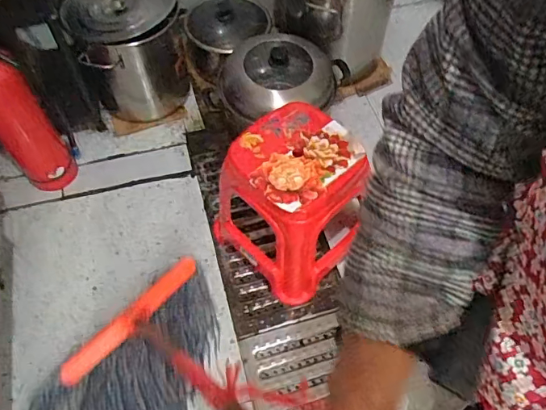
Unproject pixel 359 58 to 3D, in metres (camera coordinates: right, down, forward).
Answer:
(0.223, -0.377, 1.203)

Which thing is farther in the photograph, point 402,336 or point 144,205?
point 144,205

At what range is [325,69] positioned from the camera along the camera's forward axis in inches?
41.36

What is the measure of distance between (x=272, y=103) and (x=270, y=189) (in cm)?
30.2

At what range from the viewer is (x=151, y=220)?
1.138 meters

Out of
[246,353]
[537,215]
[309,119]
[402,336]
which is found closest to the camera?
[402,336]

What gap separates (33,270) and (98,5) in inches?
22.88

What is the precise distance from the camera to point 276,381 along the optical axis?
3.299 ft

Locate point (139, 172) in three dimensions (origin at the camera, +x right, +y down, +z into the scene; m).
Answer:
(-0.326, -0.080, 1.171)

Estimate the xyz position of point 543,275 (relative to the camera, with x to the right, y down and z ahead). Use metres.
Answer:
(0.244, 0.064, 0.411)

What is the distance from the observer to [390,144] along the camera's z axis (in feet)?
1.016

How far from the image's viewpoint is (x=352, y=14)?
1.083 m

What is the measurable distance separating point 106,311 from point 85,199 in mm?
274

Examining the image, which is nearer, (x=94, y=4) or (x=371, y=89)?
(x=94, y=4)

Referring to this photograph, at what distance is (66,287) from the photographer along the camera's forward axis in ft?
3.489

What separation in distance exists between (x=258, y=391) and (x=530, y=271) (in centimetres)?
69.7

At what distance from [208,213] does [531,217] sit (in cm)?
82.1

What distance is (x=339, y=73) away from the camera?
3.768 feet

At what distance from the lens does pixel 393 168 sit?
312mm

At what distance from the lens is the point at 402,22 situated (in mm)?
1251

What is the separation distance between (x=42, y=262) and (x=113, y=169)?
263mm

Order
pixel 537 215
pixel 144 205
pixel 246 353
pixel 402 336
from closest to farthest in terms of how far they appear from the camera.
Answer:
1. pixel 402 336
2. pixel 537 215
3. pixel 246 353
4. pixel 144 205
